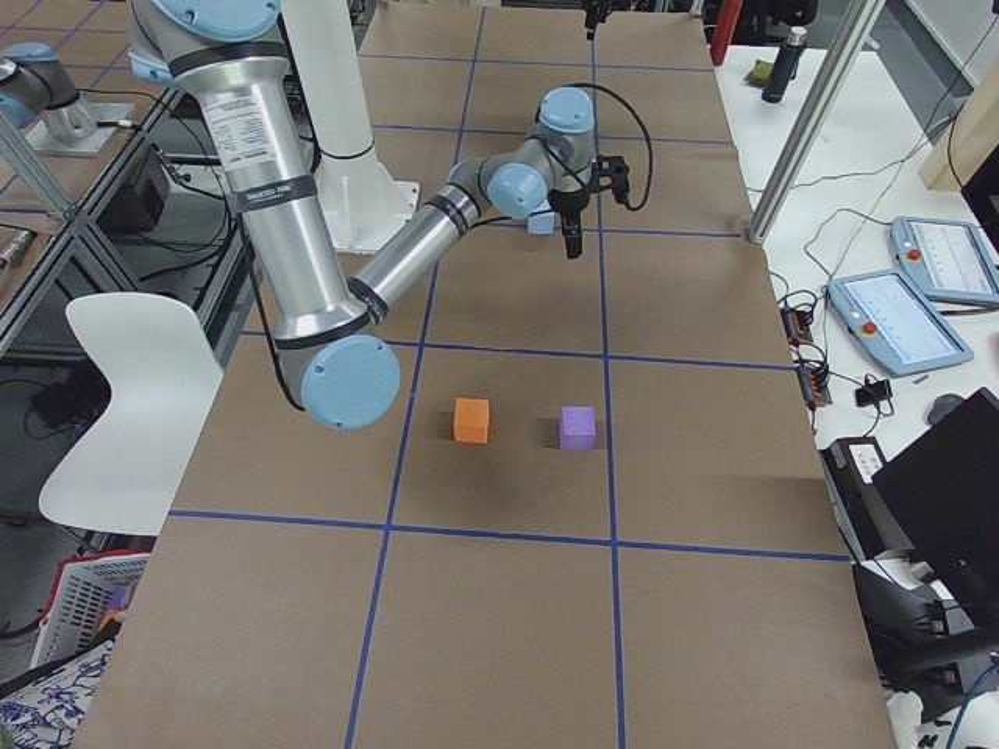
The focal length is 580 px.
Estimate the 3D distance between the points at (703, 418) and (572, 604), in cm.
45.3
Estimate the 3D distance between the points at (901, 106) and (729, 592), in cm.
187.6
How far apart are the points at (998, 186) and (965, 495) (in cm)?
156.5
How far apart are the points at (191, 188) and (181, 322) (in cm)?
153.7
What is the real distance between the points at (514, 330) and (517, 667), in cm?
66.4
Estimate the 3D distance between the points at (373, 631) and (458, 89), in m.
1.588
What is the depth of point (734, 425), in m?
1.135
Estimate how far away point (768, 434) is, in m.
1.121
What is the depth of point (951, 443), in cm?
83.5
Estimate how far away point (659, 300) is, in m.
1.321
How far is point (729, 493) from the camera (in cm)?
105.7
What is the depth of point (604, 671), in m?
0.889
